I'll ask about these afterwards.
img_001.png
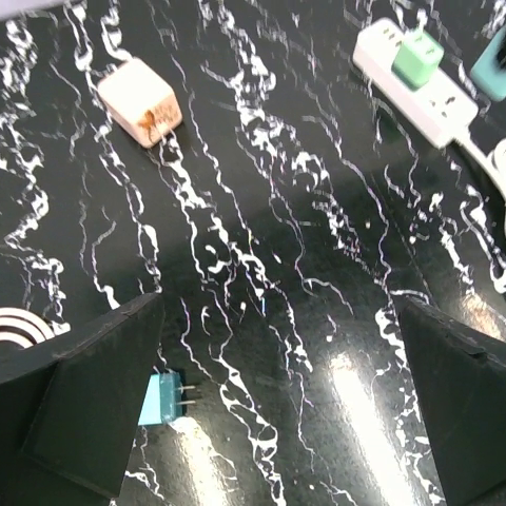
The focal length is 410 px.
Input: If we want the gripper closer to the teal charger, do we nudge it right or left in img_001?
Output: right
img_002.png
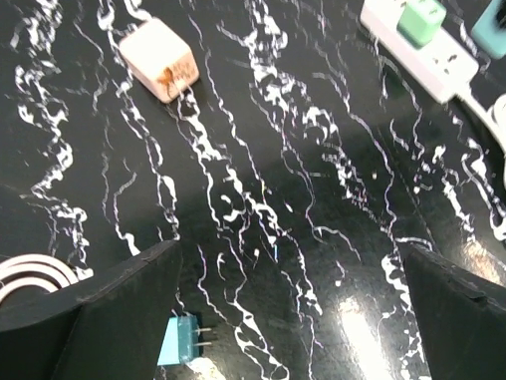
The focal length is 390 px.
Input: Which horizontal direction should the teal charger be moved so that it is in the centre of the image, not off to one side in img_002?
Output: left
